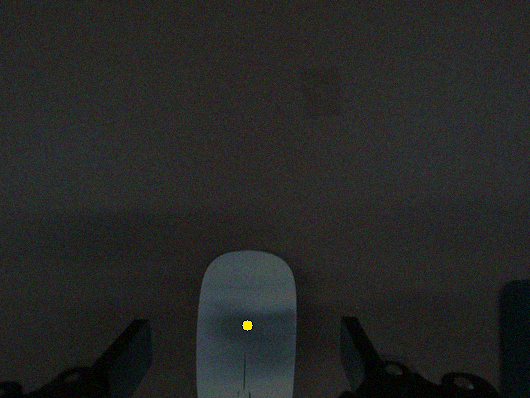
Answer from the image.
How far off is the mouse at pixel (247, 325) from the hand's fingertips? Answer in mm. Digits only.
26
